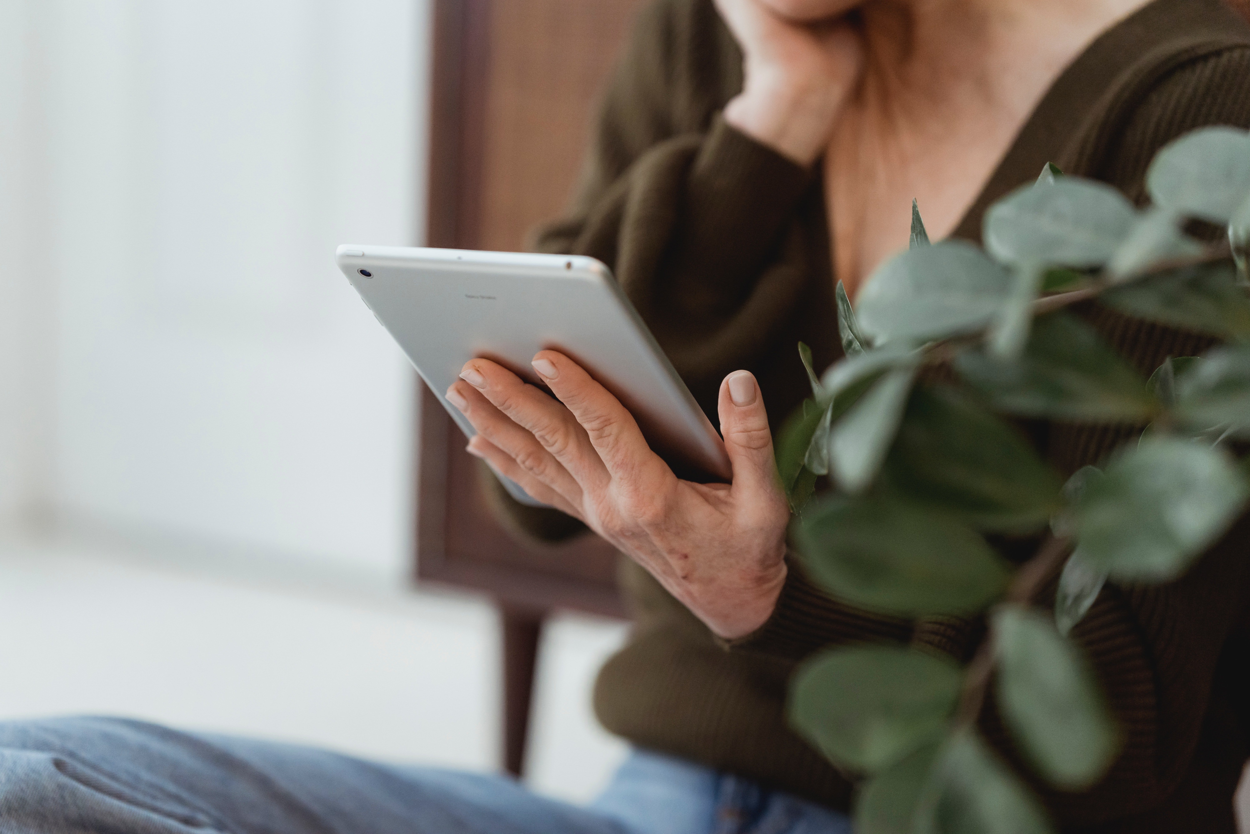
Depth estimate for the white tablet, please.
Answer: 0.712 metres
